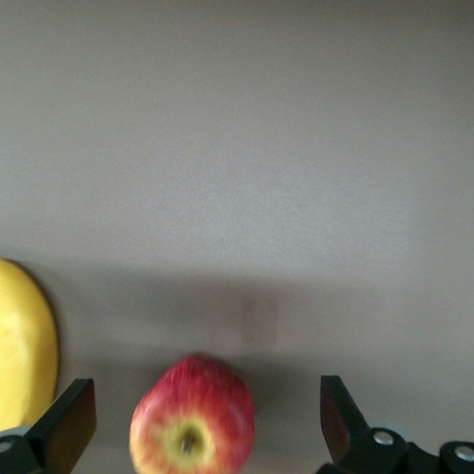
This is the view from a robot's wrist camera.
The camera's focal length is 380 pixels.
Q1. If the arm carries something sideways from the apple to the banana, which direction does it move across the picture, left or right?
A. right
B. left
A1. B.

Q2. Would sliding the apple a little rightward in the image bring it nearer to the banana?
A. no
B. yes
A2. A.

